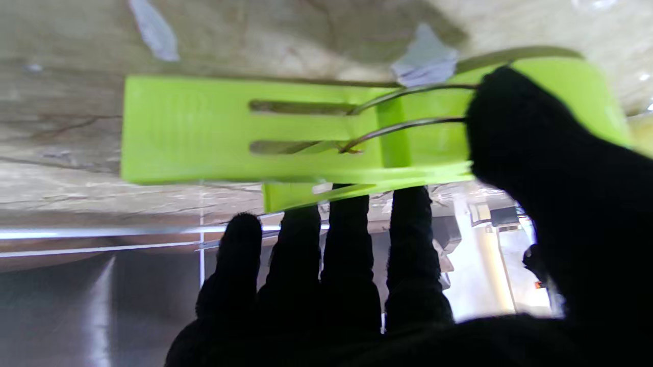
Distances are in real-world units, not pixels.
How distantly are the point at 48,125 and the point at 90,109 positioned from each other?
20 millimetres

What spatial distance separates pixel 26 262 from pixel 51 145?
38.6 centimetres

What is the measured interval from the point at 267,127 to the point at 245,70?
0.65 inches

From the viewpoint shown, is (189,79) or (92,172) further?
(92,172)

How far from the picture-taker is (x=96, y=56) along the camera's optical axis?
6.6cm

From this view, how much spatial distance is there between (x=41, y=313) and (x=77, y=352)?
2.60 inches

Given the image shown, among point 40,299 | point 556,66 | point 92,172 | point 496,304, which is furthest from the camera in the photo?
point 496,304

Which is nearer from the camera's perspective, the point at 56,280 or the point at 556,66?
the point at 556,66

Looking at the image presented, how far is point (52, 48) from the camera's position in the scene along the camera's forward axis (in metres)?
0.062

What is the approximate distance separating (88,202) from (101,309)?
277 millimetres

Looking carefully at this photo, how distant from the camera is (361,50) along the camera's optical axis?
0.075m

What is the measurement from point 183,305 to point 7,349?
18.6 cm

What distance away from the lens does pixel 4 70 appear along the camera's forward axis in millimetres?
67

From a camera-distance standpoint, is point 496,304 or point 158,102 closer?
point 158,102

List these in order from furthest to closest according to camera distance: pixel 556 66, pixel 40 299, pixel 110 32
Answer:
pixel 40 299 > pixel 556 66 > pixel 110 32

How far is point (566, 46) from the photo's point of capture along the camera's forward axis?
8.4 centimetres

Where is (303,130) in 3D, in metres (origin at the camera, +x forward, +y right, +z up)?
(0.082, -0.007, 0.015)

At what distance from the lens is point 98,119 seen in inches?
3.67

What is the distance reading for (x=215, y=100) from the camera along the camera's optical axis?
7.8cm

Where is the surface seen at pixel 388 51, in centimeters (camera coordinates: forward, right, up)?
(7.7, 1.7, 3.6)

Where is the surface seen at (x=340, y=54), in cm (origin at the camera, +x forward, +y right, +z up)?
(7.6, 0.4, 3.5)

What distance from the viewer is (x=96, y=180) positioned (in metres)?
0.150

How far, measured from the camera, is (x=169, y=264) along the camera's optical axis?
1.430ft
